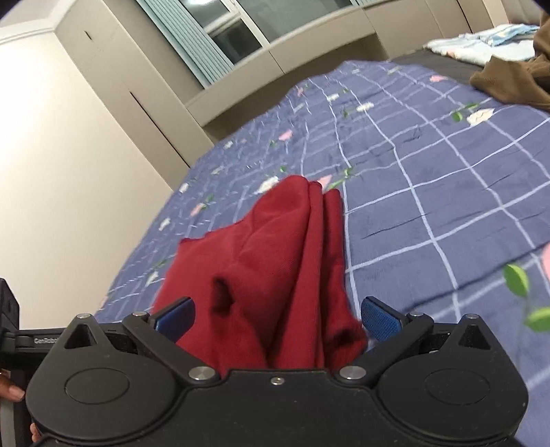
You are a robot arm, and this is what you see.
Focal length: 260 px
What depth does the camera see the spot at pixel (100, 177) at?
136.9 cm

